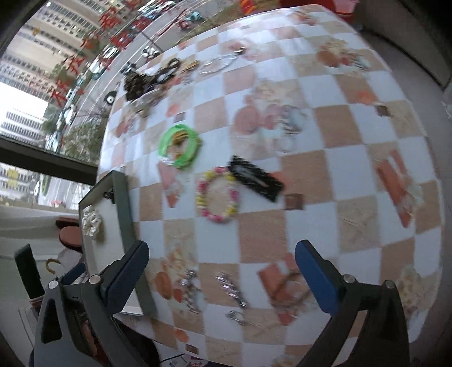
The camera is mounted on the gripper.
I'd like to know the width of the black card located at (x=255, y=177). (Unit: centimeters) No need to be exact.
3
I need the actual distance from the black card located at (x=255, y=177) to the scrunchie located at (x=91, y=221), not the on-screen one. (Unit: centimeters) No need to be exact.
39
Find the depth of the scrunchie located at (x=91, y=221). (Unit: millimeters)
333
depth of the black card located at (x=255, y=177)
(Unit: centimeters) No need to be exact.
22
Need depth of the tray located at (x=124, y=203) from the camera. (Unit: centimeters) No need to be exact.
31
